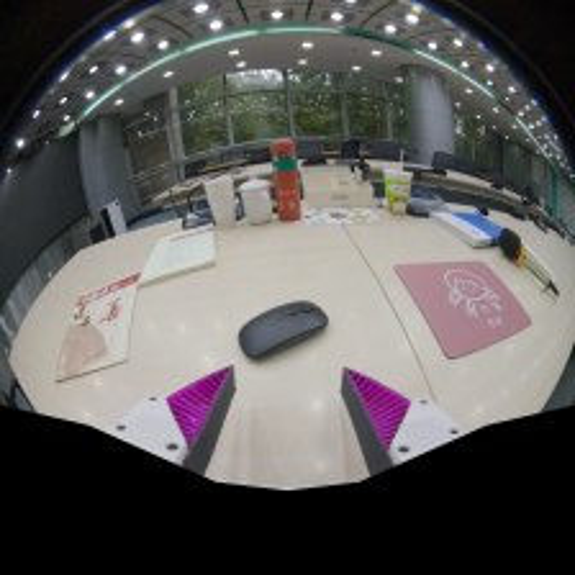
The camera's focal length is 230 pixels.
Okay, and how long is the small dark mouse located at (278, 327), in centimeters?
10.5 cm.
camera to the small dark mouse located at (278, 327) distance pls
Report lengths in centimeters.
25.8 cm.
